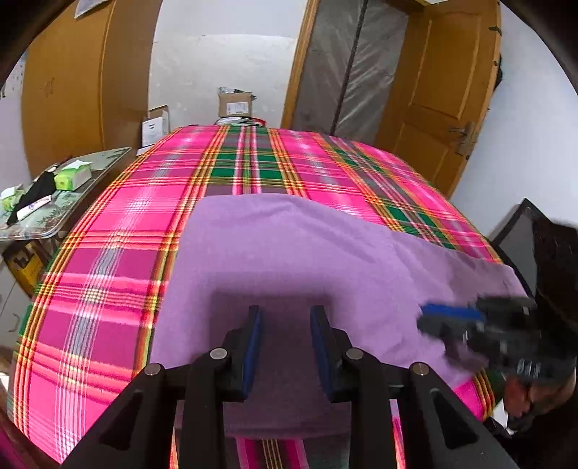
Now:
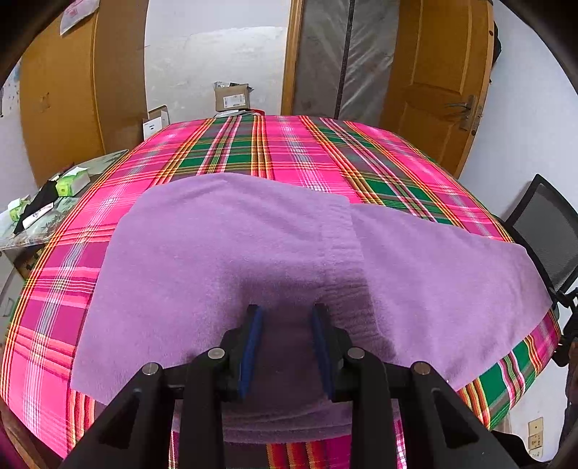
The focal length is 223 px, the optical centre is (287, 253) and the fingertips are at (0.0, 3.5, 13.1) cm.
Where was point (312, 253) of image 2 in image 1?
[378, 274]
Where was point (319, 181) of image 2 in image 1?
[349, 205]
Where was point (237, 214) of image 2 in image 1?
[313, 237]
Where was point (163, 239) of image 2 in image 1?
[248, 254]
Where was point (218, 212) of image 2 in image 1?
[295, 233]
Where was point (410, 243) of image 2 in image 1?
[430, 267]
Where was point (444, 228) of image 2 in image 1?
[451, 252]
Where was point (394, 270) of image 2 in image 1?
[425, 289]
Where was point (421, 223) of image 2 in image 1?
[435, 248]
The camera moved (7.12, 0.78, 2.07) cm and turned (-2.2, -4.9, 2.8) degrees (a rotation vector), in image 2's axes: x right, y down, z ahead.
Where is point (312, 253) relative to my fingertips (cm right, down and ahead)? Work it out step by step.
Match in image 1: (378, 274)
Lens distortion: too large to triangulate
Estimated depth ≈ 14.2 cm
Right of the camera = (x − centre x) × depth / focal length = (312 − 287) × 14.2 / 223 = 1.6 cm
Down from the camera = (y − centre y) × depth / focal length = (253 − 253) × 14.2 / 223 = 0.0 cm
From the fingertips = (right, down, depth) − fingertips = (1.6, 0.0, 14.2) − (0.0, 3.5, 13.1) = (1.6, -3.5, 1.1) cm
Would the fingertips close on that exact spot? no
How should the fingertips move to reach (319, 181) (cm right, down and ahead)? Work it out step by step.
Match in image 1: (349, 205)
Lens distortion: small
Corrected for the turn = (349, 205) rotated by (2.2, 4.9, -2.8) degrees = (368, 191)
Disparity in x = 368 − 319 = 49 px
Pixels from centre = 368 − 287 = 81 px
Depth = (focal length × move right − pixels from centre × move ahead) / disparity = (223 × 7.12 − 81 × 2.07) / 49 = (1587.76 − 167.67) / 49 = 1420.09 / 49 = 29.0 cm
Right of the camera ≈ 4.4 cm
Down from the camera ≈ -9.8 cm
From the fingertips = (right, down, depth) − fingertips = (4.4, -9.8, 29.0) − (0.0, 3.5, 13.1) = (4.4, -13.3, 15.9) cm
Would the fingertips close on that exact spot? no
